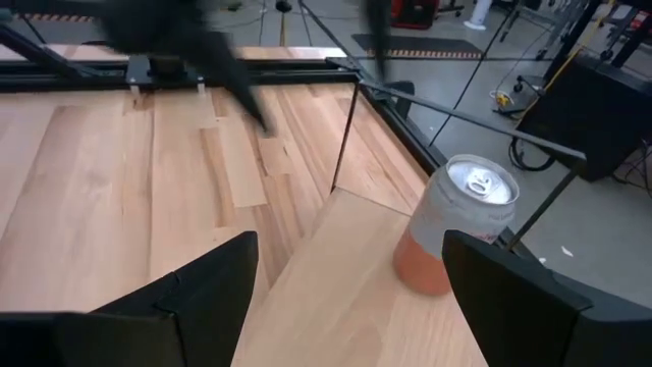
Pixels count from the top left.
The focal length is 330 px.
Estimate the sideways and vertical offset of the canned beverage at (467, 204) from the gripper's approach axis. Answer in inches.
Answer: Right by 3.7 inches / down by 1.7 inches.
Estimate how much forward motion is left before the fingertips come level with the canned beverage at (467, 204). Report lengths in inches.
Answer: 5.0 inches.
